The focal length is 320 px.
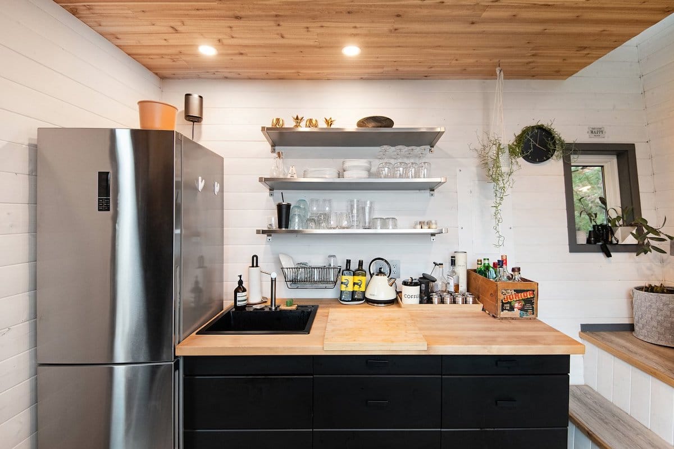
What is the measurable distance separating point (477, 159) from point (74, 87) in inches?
98.7

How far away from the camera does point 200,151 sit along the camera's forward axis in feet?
5.90

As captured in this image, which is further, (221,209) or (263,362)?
(221,209)

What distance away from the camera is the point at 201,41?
187 cm

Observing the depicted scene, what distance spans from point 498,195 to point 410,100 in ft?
3.09

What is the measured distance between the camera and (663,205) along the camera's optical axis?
2223 millimetres

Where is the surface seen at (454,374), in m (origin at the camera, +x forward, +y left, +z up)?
(1.51, -0.56, -0.71)

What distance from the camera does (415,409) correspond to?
1.50m

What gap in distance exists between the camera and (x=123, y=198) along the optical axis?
1461 mm

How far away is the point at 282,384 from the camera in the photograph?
1.52m

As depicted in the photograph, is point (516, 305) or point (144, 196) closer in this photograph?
point (144, 196)

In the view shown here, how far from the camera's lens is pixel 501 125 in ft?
7.56

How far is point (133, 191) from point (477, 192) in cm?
215

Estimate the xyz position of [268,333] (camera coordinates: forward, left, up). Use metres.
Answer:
(1.66, 0.36, -0.57)

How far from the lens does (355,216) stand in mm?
2164

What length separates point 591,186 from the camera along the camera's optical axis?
94.6 inches

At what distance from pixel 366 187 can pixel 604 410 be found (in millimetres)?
1970

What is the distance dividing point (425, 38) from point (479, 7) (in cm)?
32

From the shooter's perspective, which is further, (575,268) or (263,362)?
(575,268)

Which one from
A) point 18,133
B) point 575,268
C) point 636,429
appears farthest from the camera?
point 575,268

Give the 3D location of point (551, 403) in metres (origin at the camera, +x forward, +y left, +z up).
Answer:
(1.50, -1.01, -0.84)

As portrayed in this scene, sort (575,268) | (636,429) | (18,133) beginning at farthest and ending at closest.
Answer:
(575,268) → (636,429) → (18,133)

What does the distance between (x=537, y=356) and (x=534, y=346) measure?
0.06 meters
